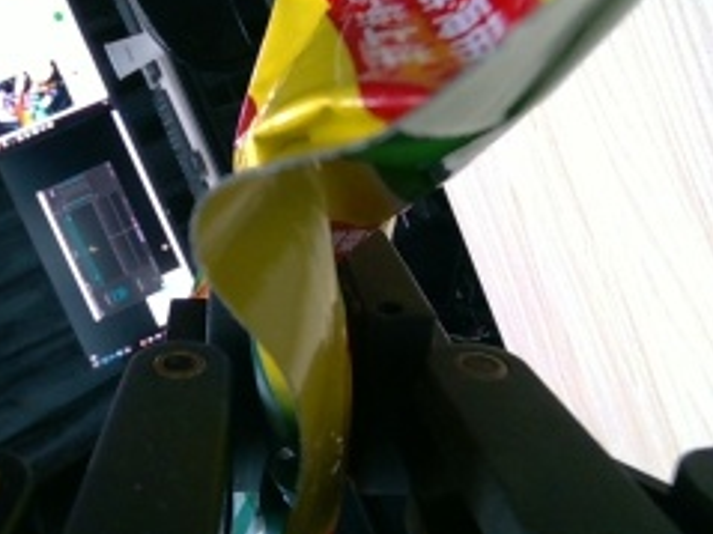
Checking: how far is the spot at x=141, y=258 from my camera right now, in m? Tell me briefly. Around 1.7 m.
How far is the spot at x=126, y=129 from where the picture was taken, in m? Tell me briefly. Looks like 1.6 m.
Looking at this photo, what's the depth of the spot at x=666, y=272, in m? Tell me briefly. Somewhere near 0.4 m.
